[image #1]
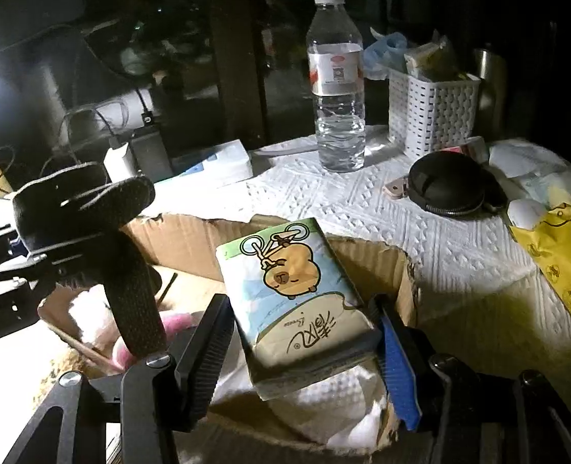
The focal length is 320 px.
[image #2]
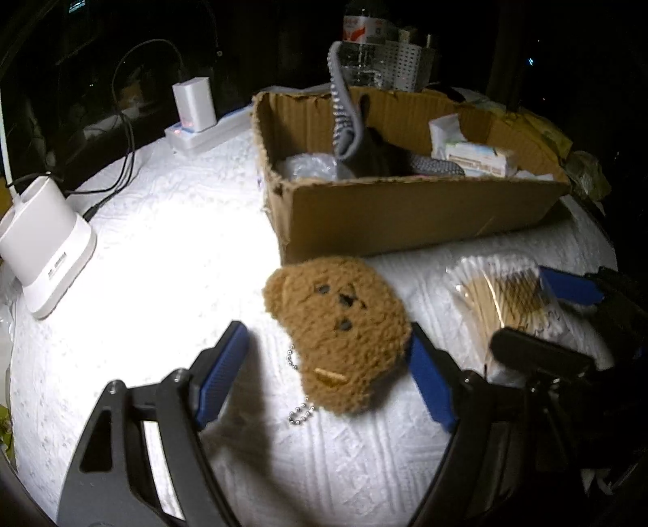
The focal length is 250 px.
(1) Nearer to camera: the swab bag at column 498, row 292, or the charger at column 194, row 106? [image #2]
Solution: the swab bag
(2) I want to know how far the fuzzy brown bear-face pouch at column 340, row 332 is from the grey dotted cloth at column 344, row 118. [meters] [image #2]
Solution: about 0.084m
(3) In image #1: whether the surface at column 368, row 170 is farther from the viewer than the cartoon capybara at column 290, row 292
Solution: yep
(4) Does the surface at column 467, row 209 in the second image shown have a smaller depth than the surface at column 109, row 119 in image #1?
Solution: yep
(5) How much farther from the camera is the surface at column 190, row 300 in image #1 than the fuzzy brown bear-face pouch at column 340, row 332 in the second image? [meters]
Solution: 0.165m
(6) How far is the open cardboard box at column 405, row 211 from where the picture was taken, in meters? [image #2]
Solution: about 0.113m
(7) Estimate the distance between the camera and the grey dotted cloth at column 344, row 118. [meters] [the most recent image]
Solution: about 0.086m
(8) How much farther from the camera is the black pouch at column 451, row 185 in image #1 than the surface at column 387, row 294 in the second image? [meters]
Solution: 0.173m
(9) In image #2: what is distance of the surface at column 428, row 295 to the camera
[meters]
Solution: about 0.136m
